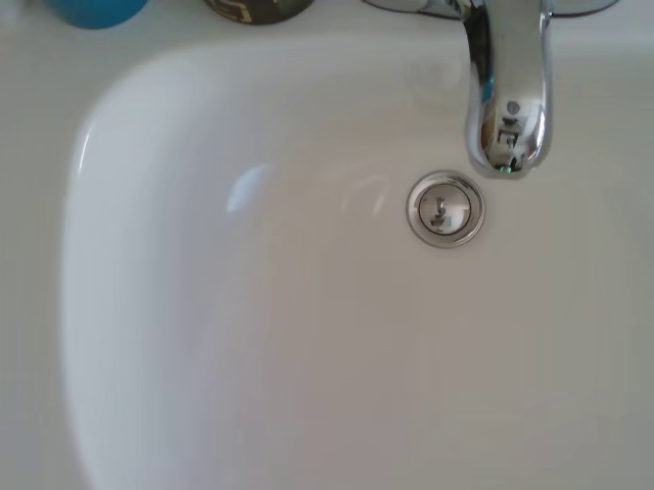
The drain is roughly 2.1in across.
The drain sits 17.0in from the camera.
